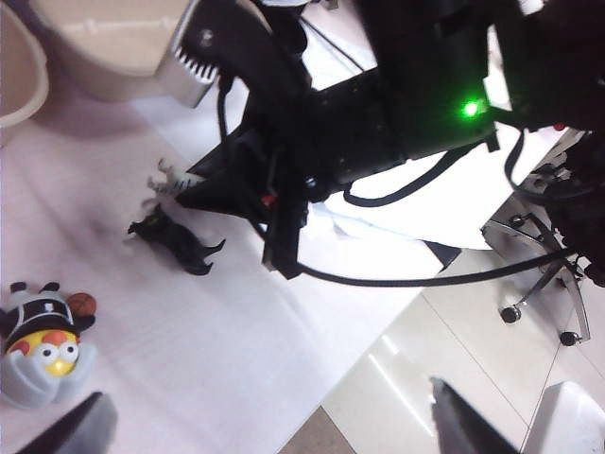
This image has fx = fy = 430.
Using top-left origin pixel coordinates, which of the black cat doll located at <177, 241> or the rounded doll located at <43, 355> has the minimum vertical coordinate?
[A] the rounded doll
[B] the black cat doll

B

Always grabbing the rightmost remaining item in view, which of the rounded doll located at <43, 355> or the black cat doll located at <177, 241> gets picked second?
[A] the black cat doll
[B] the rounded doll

B

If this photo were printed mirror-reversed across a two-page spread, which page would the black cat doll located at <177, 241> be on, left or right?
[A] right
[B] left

A

